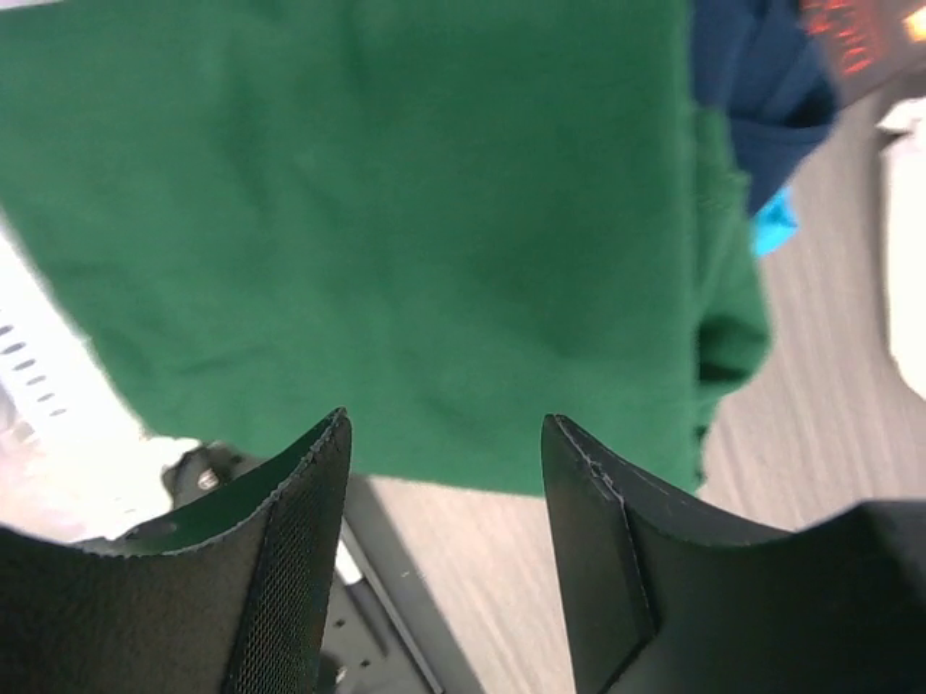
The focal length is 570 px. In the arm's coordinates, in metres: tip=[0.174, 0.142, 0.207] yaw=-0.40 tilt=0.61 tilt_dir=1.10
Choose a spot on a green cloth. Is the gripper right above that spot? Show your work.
Green cloth: at (455, 223)
Spot straight below the gripper: (445, 358)
Offset right in the image ≈ 0.003 m
Offset up in the image ≈ 0.048 m
Image right, in the arm's axes = (cos(yaw), sin(yaw)) = (cos(-0.40), sin(-0.40)) = (0.921, -0.389)
Image up, in the arm's axes = (-sin(yaw), cos(yaw)) = (0.389, 0.921)
Move = offset right × image right + offset up × image up = 0.003 × (0.921, -0.389) + 0.048 × (0.389, 0.921) = (0.021, 0.043) m
Goal = tip + move = (0.174, 0.142) + (0.021, 0.043) = (0.195, 0.185) m
Distance to move = √(0.021² + 0.043²) = 0.048 m
Lined up (within 0.02 m)? 0.048 ≥ 0.02, so no
